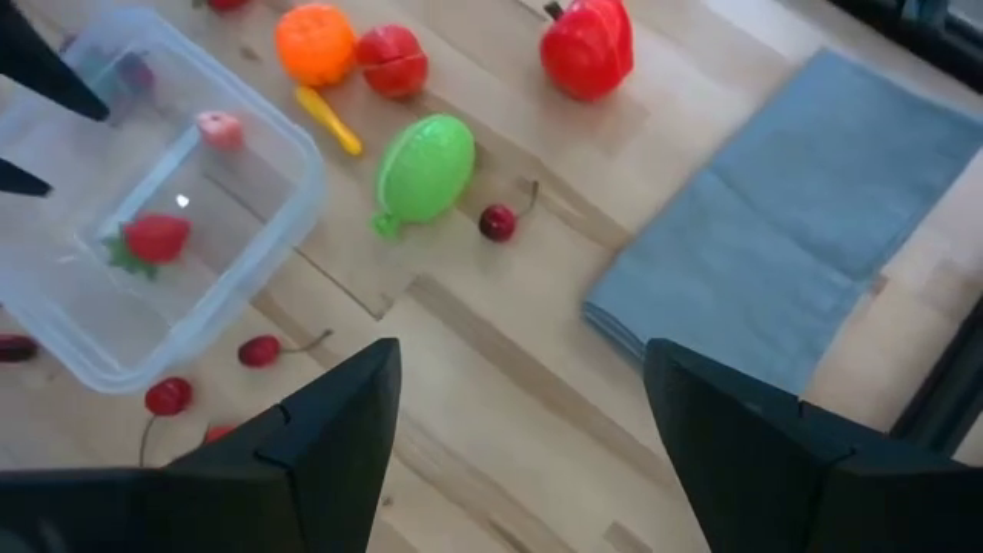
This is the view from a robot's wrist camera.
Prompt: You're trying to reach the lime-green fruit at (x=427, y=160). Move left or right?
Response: left

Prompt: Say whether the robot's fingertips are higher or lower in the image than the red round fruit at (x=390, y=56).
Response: lower

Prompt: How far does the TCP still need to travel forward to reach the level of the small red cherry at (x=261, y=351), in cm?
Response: 17.0 cm

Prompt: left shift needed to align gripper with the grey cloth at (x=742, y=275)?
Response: no

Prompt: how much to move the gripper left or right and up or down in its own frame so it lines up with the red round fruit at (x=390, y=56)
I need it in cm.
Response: left 7.2 cm and up 7.4 cm

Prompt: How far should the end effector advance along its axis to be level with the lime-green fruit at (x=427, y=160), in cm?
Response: 19.8 cm

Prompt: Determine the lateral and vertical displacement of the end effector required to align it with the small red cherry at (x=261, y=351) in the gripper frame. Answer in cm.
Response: left 14.9 cm and down 9.3 cm

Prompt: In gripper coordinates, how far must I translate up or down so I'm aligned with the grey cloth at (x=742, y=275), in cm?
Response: down 5.2 cm

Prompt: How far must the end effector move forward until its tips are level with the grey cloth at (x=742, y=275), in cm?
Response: 19.0 cm

